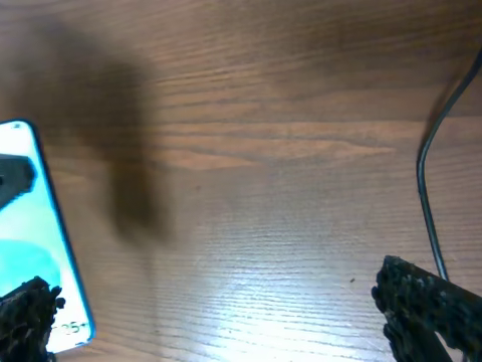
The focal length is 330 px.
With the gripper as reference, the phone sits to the left.
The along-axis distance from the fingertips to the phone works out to 10.1 centimetres.
